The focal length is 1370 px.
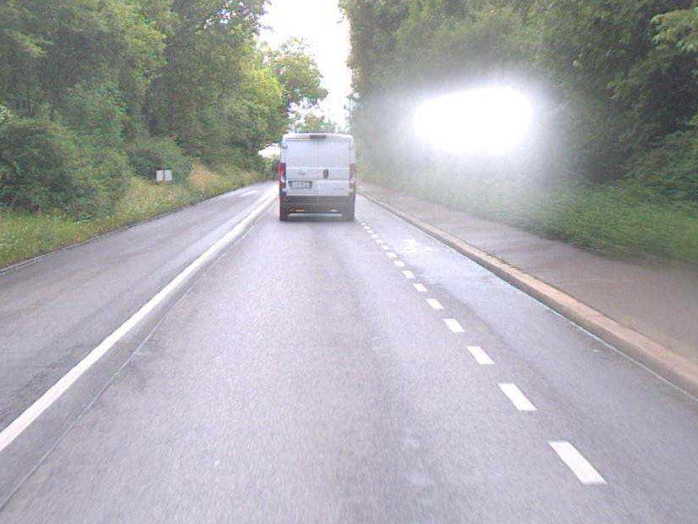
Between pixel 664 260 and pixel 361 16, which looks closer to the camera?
pixel 664 260

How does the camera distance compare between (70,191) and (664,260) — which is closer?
(664,260)

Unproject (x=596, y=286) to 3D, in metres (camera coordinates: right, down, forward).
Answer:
(2.66, 0.25, 14.84)

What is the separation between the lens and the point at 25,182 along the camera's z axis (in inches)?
1231

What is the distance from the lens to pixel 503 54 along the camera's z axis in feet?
109

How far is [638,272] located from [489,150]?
59.8 ft

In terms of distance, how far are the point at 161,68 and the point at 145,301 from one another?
57.4 meters

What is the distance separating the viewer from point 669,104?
23.1m

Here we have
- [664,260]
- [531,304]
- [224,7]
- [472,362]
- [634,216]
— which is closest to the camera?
[472,362]

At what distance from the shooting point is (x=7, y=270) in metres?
22.6

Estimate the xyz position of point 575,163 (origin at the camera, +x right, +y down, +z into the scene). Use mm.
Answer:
(4861, -2002, 29403)

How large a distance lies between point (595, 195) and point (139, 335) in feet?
41.0

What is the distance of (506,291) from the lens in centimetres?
1604

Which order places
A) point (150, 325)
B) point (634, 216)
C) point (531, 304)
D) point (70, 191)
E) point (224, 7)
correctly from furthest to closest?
point (224, 7) → point (70, 191) → point (634, 216) → point (531, 304) → point (150, 325)

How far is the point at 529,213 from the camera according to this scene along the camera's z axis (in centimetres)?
2606

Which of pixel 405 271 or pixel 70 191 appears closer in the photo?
pixel 405 271

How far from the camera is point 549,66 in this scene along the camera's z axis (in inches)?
954

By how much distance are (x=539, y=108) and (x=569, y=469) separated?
23.9 meters

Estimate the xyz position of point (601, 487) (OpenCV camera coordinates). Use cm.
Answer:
(119, 101, 658)

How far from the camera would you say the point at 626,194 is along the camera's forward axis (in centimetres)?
2185

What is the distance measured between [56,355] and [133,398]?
2.66 m

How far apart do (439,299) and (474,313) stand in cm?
143

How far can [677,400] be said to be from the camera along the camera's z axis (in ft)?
29.6
